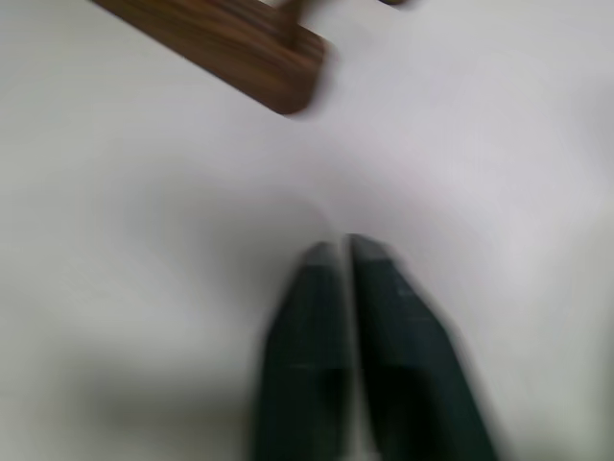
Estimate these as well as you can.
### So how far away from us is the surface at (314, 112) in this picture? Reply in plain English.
The scene depth at the surface at (314, 112) is 124 mm.

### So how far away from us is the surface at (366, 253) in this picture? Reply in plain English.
The scene depth at the surface at (366, 253) is 81 mm.

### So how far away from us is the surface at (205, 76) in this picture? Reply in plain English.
The scene depth at the surface at (205, 76) is 126 mm.

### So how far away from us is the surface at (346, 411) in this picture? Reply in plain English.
The scene depth at the surface at (346, 411) is 70 mm.

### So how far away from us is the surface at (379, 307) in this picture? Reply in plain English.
The scene depth at the surface at (379, 307) is 68 mm.

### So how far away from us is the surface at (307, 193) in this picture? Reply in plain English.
The scene depth at the surface at (307, 193) is 109 mm.

